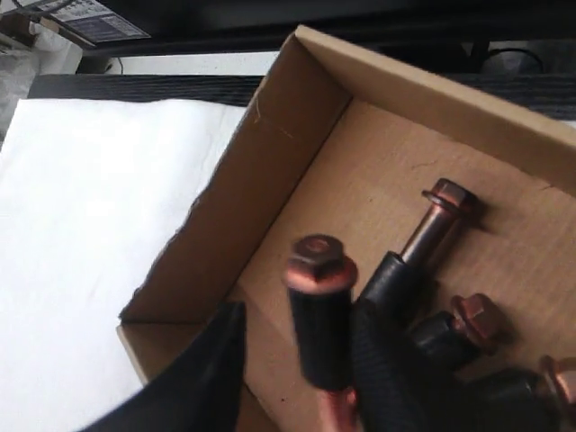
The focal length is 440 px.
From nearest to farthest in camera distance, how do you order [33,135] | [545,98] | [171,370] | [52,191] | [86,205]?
[171,370], [545,98], [86,205], [52,191], [33,135]

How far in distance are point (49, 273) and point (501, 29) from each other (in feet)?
1.27

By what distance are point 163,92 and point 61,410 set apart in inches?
10.41

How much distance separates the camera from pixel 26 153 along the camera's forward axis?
52.0 centimetres

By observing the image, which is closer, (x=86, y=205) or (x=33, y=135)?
(x=86, y=205)

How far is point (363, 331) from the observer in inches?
3.91

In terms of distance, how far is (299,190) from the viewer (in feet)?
0.77

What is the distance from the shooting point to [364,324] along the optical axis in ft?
0.33

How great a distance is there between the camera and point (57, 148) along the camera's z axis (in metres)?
0.47

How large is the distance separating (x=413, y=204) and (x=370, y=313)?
0.319 feet

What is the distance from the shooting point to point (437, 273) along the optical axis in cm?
18.0

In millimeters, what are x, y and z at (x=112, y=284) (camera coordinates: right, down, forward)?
(-129, 63, 324)

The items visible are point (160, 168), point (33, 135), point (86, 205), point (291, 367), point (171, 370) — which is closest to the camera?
point (171, 370)

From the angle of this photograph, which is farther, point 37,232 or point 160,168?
point 37,232

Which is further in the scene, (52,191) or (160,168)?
(52,191)

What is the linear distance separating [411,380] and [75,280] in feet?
1.13

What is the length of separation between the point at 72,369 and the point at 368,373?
0.973 feet

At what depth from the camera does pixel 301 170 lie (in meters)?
0.23

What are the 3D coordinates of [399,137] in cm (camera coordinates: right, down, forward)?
(5.0, -2.8, 20.7)

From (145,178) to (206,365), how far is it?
28.8 centimetres

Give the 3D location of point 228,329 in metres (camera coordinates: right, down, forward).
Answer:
(-0.014, 0.029, 0.099)

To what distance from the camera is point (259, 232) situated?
0.24 meters

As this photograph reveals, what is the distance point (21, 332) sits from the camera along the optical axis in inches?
15.41
